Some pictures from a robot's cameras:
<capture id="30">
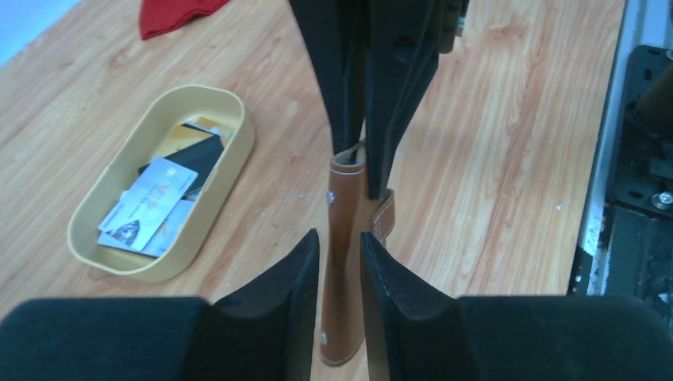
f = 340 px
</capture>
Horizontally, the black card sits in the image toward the left.
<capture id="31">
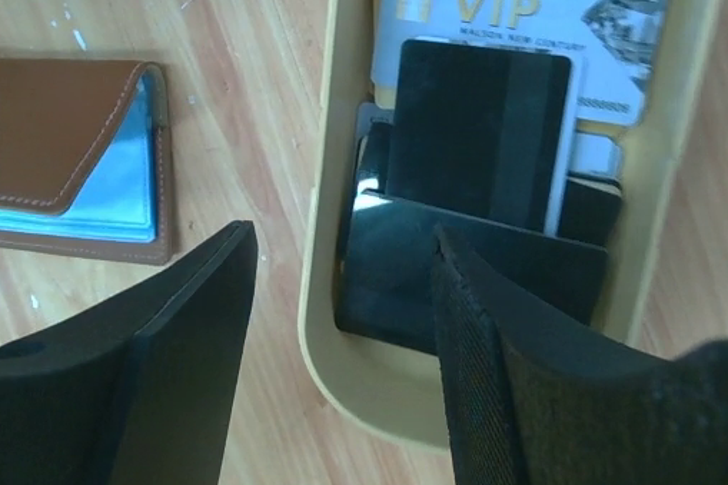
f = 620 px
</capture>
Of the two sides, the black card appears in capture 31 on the right.
